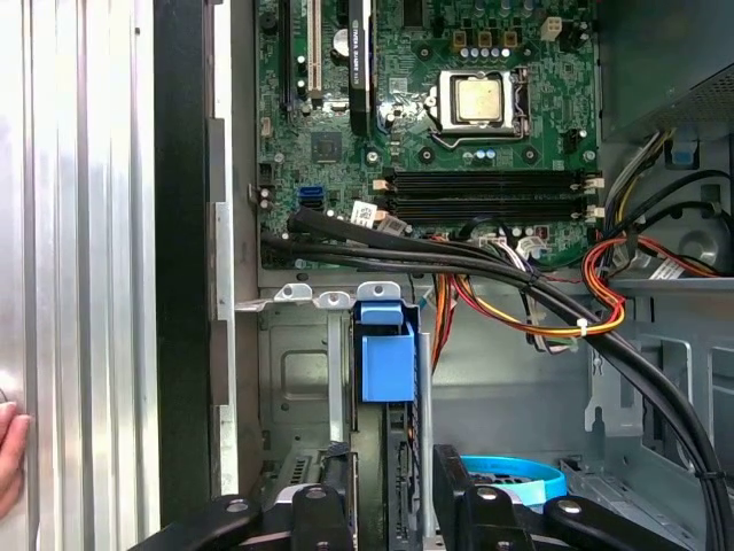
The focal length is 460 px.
Comparing the point at (53, 186) with the point at (453, 467), the object at greater depth is the point at (53, 186).
From the lens, the point at (375, 479) is about 18.6 centimetres away.
The point at (140, 357) is at a depth of 33.6 centimetres.
